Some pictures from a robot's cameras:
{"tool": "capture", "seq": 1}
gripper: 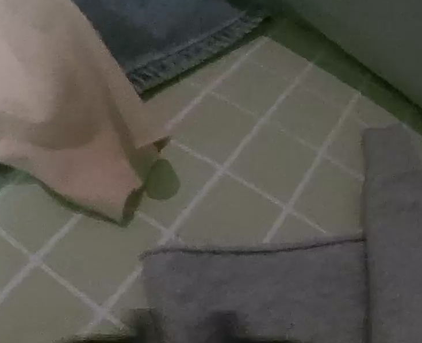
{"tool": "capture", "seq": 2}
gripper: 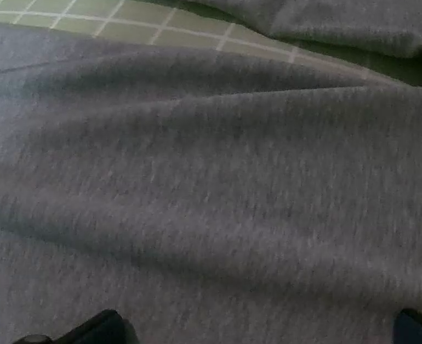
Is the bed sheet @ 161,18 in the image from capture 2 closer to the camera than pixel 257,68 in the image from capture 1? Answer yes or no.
yes
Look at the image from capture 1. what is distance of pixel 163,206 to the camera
0.212 meters
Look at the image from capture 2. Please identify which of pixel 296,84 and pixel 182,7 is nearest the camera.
pixel 296,84
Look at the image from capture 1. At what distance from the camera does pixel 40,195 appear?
0.202 meters
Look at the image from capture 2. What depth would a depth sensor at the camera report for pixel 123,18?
0.215 meters
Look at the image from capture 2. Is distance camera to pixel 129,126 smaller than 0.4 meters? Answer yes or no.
yes
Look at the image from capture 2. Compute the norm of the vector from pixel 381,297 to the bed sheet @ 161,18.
0.174 meters
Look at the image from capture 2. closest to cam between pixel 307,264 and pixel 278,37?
pixel 307,264
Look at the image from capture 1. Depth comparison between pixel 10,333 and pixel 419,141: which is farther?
pixel 419,141
